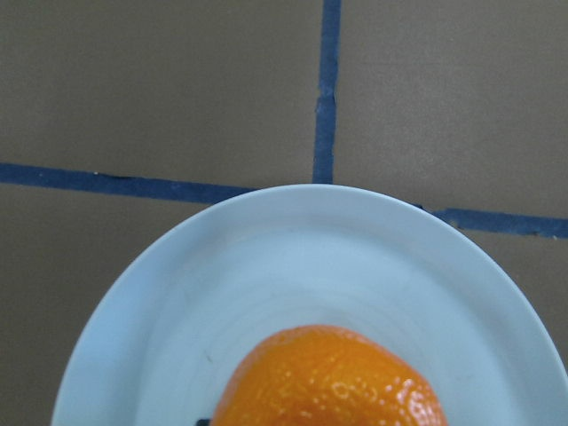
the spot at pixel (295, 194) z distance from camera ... 18 cm
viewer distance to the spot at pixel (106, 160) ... 20 cm
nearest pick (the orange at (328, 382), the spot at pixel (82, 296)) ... The orange at (328, 382)
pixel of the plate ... (311, 248)
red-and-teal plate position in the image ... Not found
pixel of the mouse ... Not in the image
